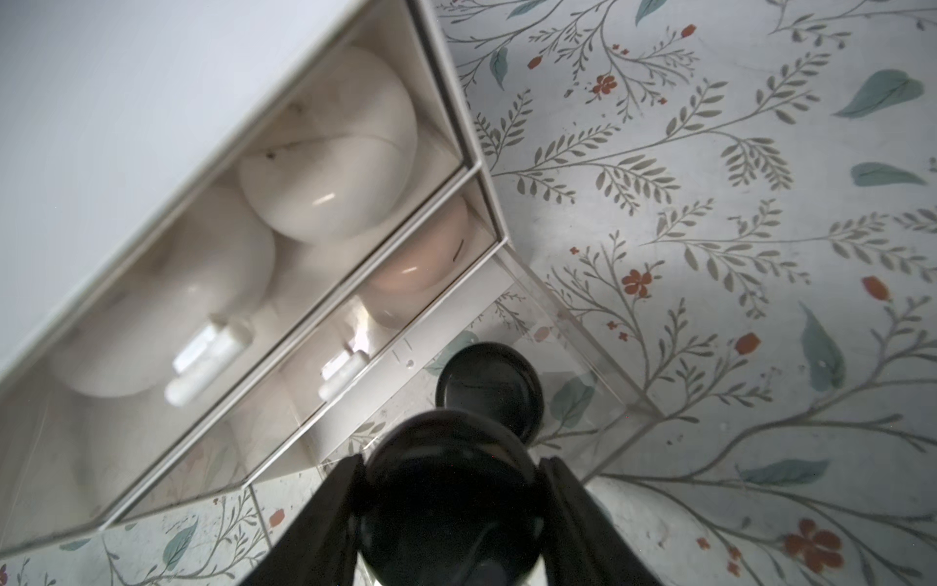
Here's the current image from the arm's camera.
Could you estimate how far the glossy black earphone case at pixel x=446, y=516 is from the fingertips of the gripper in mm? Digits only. 18
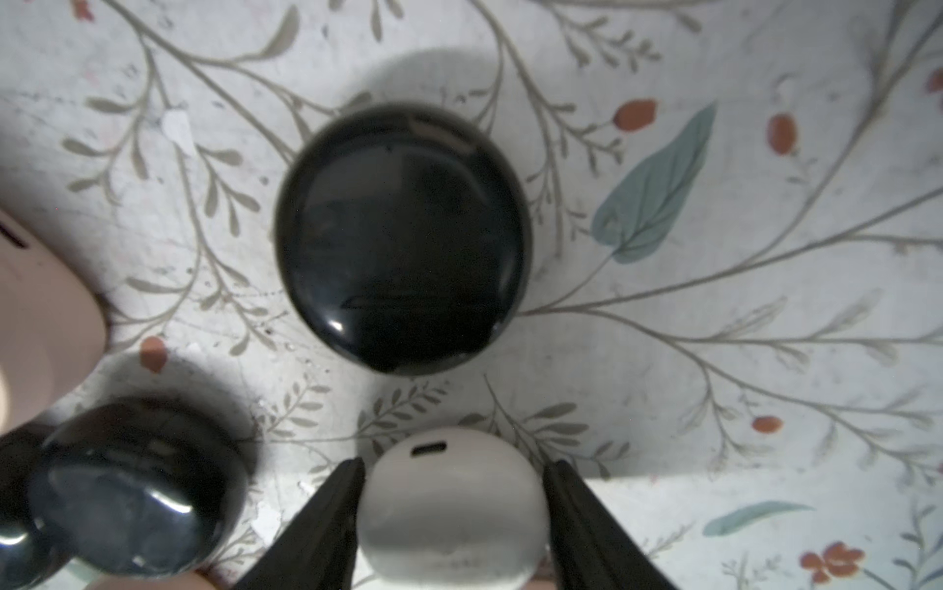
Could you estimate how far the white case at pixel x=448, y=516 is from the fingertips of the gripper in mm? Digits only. 18
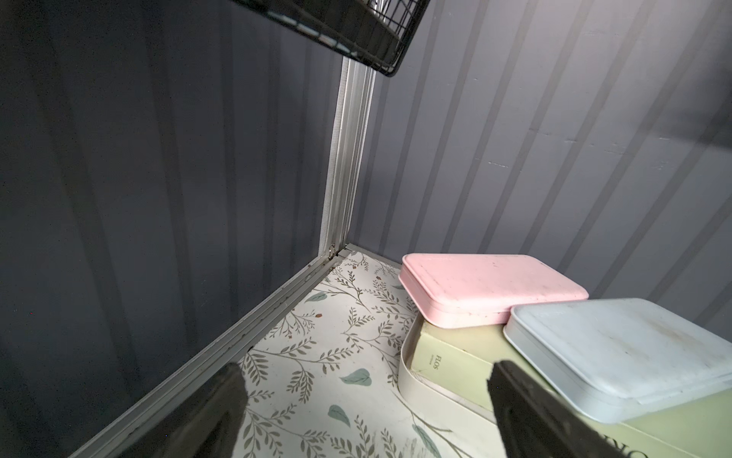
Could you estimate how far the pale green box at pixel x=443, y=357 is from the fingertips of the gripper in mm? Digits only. 146
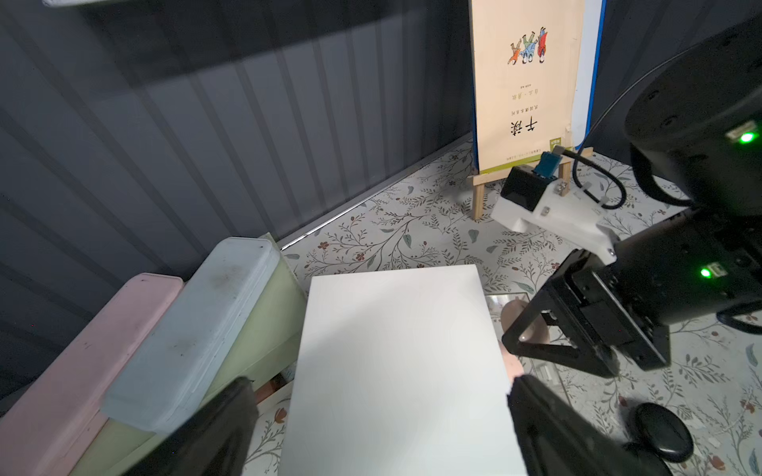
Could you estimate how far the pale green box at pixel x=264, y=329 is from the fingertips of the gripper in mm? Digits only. 243
